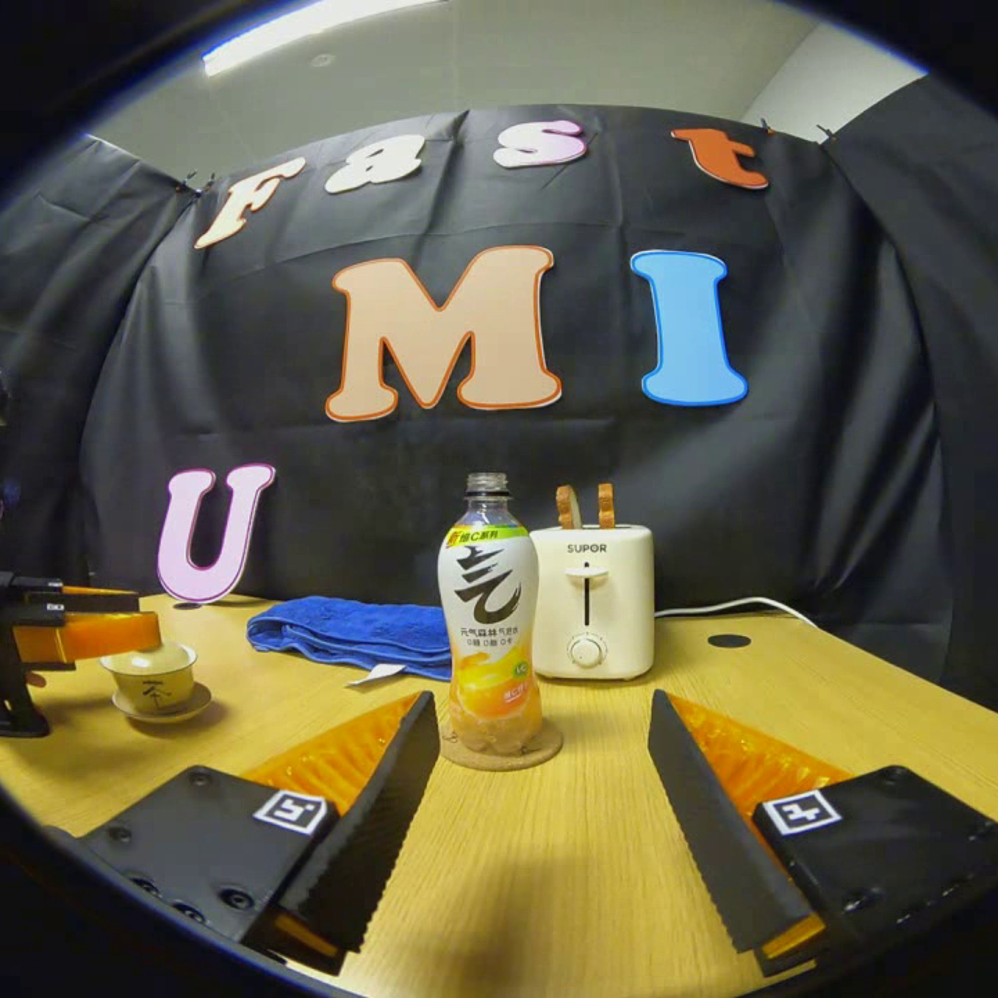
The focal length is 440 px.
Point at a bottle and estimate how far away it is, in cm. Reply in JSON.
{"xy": [488, 577], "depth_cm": 25.2}
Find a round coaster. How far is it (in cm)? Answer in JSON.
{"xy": [544, 746], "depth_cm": 27.3}
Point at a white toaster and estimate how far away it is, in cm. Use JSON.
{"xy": [592, 605], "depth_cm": 39.7}
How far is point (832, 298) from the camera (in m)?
0.619
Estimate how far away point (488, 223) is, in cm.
72.9
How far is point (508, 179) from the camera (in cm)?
73.7
